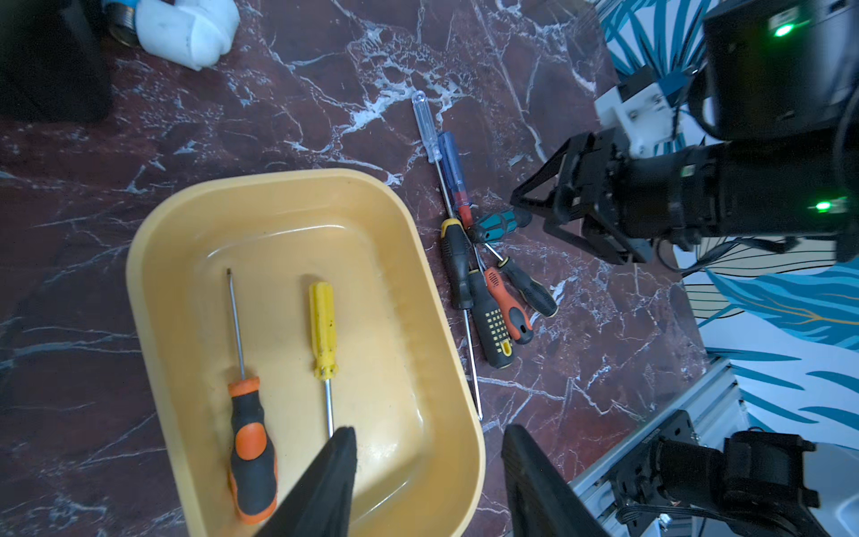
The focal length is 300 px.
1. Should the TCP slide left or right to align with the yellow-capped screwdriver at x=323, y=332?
left
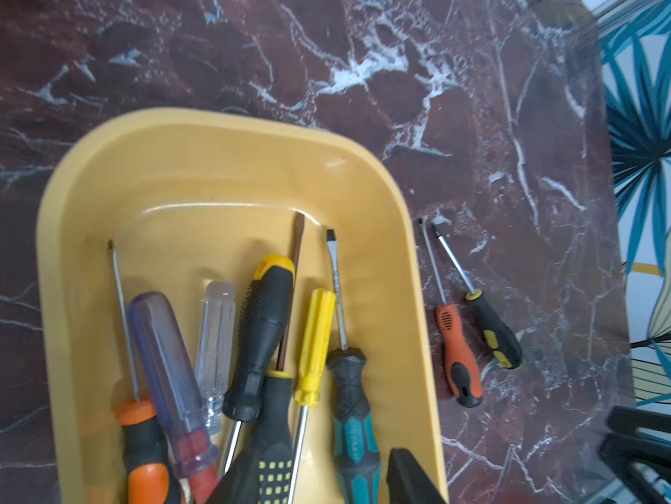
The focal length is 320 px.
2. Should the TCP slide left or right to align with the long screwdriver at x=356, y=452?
right
